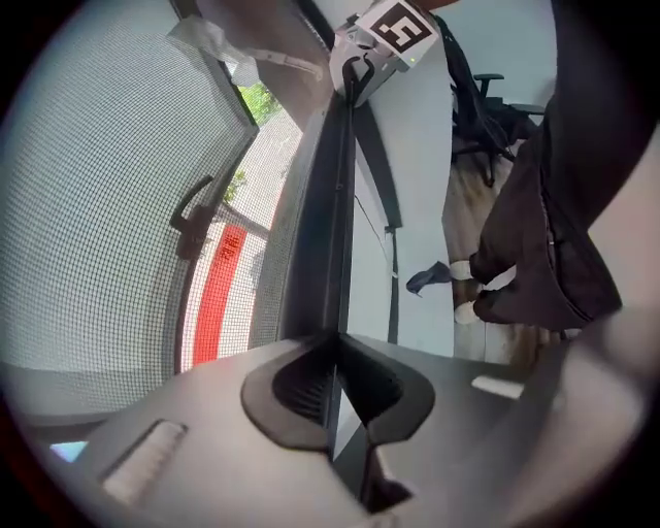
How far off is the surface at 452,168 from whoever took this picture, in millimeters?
888

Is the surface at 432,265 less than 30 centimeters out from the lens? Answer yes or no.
No.

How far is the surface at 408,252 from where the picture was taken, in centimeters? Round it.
87

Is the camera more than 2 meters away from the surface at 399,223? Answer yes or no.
No.

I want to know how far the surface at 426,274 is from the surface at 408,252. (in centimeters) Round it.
17

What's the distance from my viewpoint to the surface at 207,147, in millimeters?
267

